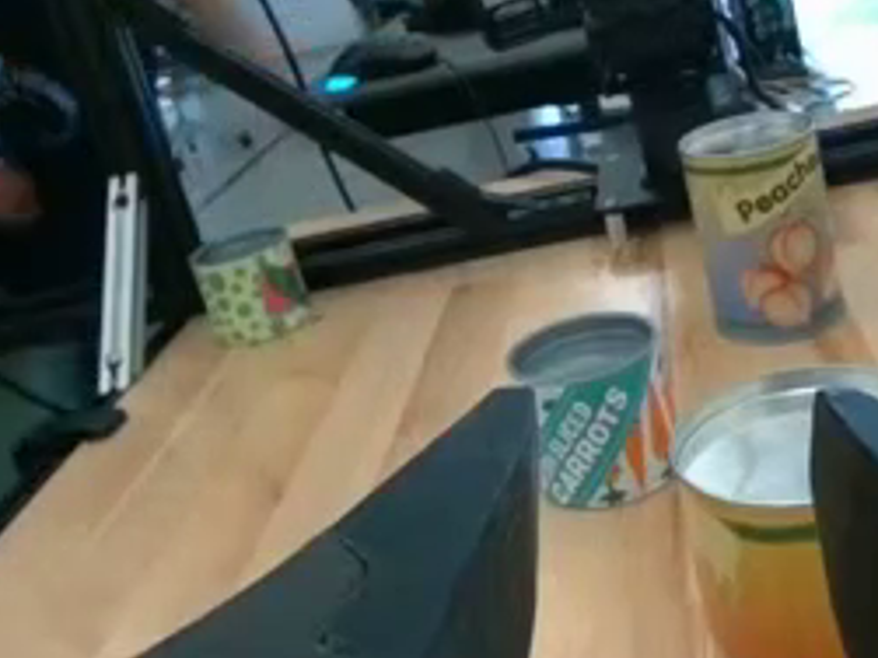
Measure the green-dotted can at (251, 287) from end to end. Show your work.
Physical span ≈ 7.2 cm
Edge pixels: (236, 235), (268, 342)
Apparent span = sqrt((268 - 236)^2 + (342 - 235)^2) = 112 px
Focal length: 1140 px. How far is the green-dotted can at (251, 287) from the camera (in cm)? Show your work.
Depth = focal length * physical span / apparent span = 1140 * 7.2 / 112 = 73.3 cm
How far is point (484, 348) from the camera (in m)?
0.62
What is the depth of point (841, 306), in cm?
57.3
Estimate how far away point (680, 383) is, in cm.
53.9
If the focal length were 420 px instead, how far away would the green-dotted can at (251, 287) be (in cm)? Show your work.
Depth = focal length * physical span / apparent span = 420 * 7.2 / 112 = 27.0 cm
